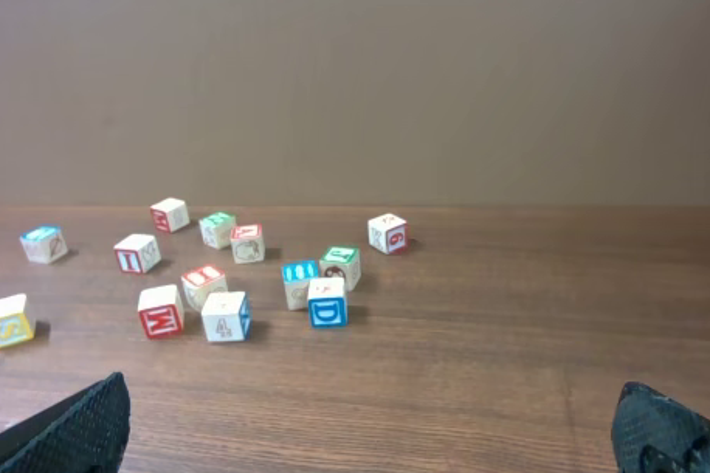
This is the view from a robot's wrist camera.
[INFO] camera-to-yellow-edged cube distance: 420 millimeters
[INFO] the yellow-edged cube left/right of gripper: left
